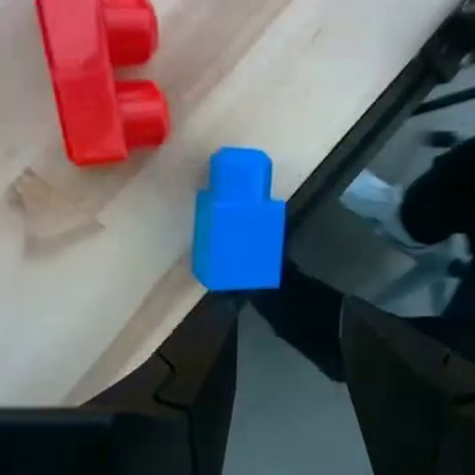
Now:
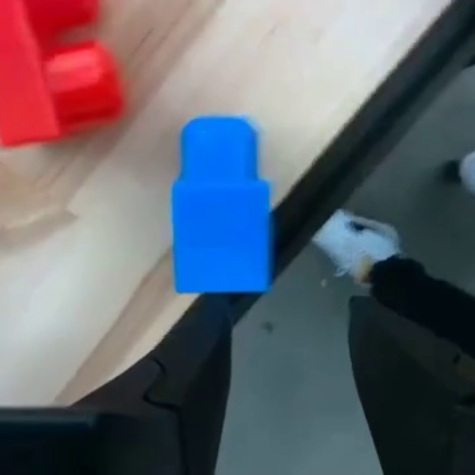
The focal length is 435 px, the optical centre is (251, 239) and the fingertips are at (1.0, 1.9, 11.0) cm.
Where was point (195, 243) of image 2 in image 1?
[220, 250]
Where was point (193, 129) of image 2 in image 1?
[223, 156]
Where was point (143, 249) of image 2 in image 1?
[159, 257]
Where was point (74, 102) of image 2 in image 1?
[136, 129]
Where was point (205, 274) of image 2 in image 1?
[227, 274]
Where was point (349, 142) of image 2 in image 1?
[324, 174]
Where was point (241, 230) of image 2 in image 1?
[258, 240]
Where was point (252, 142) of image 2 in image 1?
[269, 170]
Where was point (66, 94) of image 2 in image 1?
[133, 122]
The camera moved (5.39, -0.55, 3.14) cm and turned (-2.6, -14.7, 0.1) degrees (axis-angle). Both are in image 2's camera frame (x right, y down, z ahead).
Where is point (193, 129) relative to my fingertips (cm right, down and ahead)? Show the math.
Match in image 1: (223, 156)
Lens distortion: small
Corrected for the turn = (223, 156) rotated by (2.6, 14.7, -0.1) degrees = (336, 134)
Parallax in x = 336 - 193 = 143 px
Pixels from centre = 336 - 251 = 85 px
Depth = (focal length * move right - pixels from centre * move ahead) / parallax = (435 * 5.39 - 85 * 3.14) / 143 = (2344.65 - 266.9) / 143 = 2077.75 / 143 = 14.5 cm
Right of the camera = (x - centre x) * depth / focal length = (193 - 251) * 14.5 / 435 = -1.9 cm
Down from the camera = (y - centre y) * depth / focal length = (129 - 239) * 14.5 / 435 = -3.7 cm
From the fingertips = (right, down, depth) - fingertips = (-1.9, -3.7, 14.5) - (1.0, 1.9, 11.0) = (-2.9, -5.6, 3.5) cm
Between the fingers? no
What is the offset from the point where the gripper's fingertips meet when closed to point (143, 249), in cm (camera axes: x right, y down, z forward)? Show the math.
Match in image 1: (159, 257)
Lens distortion: small
Corrected for the turn = (159, 257) rotated by (2.6, 14.7, -0.1) degrees = (272, 237)
Parallax in x = 272 - 143 = 129 px
Pixels from centre = 272 - 251 = 21 px
Depth = (focal length * move right - pixels from centre * move ahead) / parallax = (435 * 5.39 - 21 * 3.14) / 129 = (2344.65 - 65.94) / 129 = 2278.71 / 129 = 17.7 cm
Right of the camera = (x - centre x) * depth / focal length = (143 - 251) * 17.7 / 435 = -4.4 cm
Down from the camera = (y - centre y) * depth / focal length = (249 - 239) * 17.7 / 435 = 0.4 cm
From the fingertips = (right, down, depth) - fingertips = (-4.4, 0.4, 17.7) - (1.0, 1.9, 11.0) = (-5.4, -1.5, 6.7) cm
Between the fingers? no
